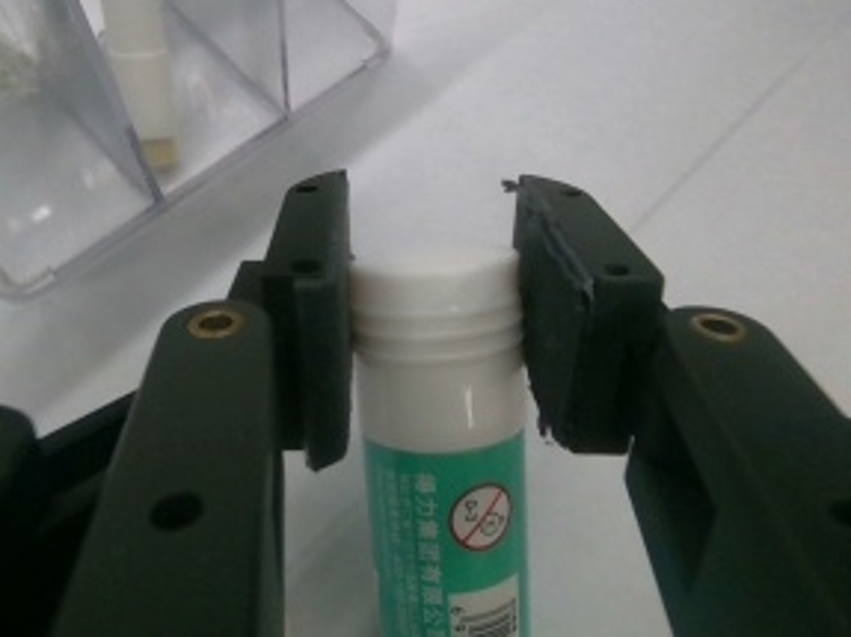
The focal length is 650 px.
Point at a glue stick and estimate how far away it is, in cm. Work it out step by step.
Position in the image: (443, 437)
Edges: (365, 456), (521, 446)
Span in the image = √((521 - 365)² + (456 - 446)²) = 156 px
True span ≈ 2.5 cm
Depth = focal length · true span / span in the image = 650 · 2.5 / 156 = 10.4 cm
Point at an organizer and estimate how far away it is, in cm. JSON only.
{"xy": [206, 114], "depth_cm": 16.9}
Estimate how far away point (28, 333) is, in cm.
14.7
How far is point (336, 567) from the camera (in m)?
0.135
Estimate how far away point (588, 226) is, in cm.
9.3
